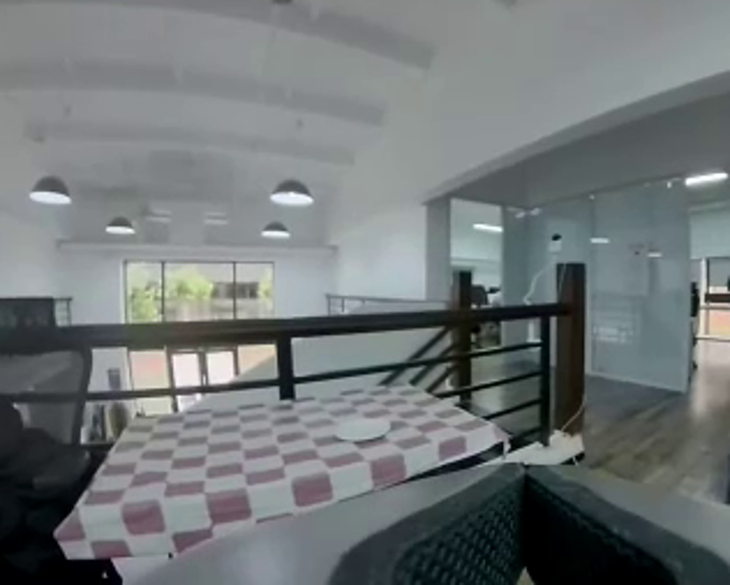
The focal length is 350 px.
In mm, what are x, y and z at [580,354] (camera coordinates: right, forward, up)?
(1318, 1876, -412)

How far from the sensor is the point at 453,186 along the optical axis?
11.248ft

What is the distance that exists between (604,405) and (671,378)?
0.978 meters

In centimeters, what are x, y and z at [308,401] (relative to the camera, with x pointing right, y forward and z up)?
(-21.1, 127.8, -37.6)

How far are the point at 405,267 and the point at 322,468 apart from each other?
388.5 centimetres

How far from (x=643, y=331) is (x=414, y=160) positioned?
3.331 metres

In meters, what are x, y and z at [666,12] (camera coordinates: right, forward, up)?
(1.416, 1.078, 1.585)

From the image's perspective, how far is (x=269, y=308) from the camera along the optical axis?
7818 mm

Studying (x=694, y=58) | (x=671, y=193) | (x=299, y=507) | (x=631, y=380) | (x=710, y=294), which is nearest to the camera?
(x=299, y=507)

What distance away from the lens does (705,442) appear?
57.41 inches

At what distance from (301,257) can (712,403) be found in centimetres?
733.8

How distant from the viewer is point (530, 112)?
2.174m

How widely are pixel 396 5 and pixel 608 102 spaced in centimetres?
238.3

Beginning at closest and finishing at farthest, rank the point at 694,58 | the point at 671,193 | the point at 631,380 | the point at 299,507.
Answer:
1. the point at 299,507
2. the point at 694,58
3. the point at 671,193
4. the point at 631,380

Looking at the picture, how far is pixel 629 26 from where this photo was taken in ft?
4.323

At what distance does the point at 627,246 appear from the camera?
3.138 meters

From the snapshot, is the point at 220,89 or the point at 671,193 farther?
the point at 220,89

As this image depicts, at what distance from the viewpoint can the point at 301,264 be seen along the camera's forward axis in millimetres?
7657

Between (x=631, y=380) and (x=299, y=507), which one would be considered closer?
(x=299, y=507)

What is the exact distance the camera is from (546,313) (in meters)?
1.804

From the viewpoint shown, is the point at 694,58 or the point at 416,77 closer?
the point at 694,58

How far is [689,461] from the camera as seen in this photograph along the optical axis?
1.347 m

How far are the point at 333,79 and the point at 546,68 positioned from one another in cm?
297.8
